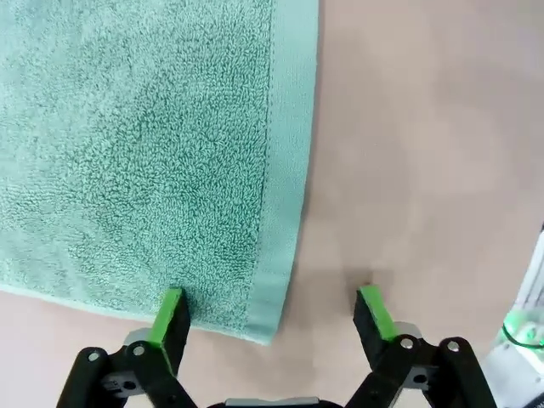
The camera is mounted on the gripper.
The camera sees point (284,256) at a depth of 136 mm.
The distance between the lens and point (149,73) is 111 mm.
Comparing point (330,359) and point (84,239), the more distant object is point (330,359).
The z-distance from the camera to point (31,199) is 131 mm.
